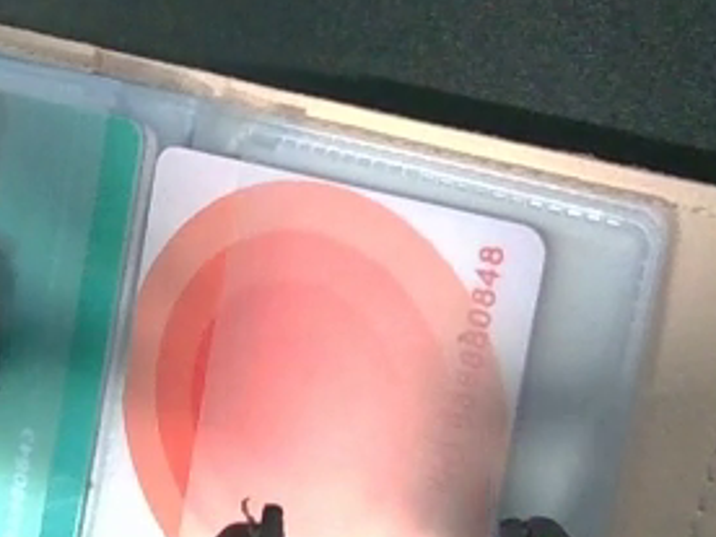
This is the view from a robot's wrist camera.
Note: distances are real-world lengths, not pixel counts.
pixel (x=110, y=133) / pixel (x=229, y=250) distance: 1 in
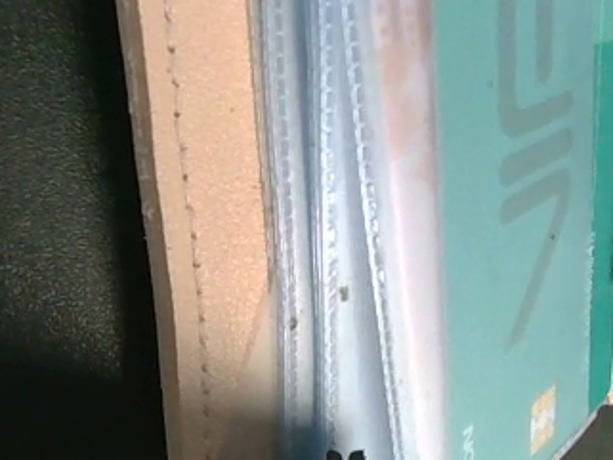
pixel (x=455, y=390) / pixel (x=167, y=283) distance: 2 in
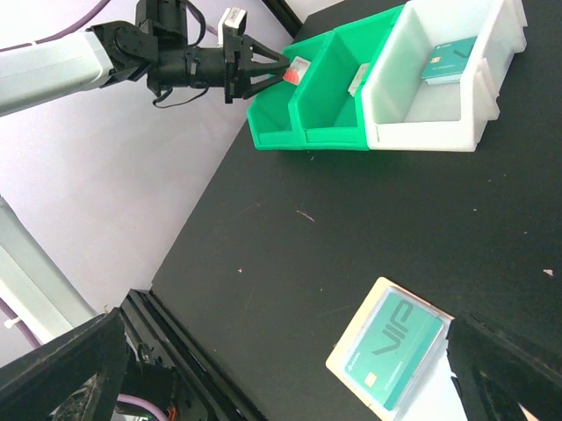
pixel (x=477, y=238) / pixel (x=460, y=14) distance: 10 in
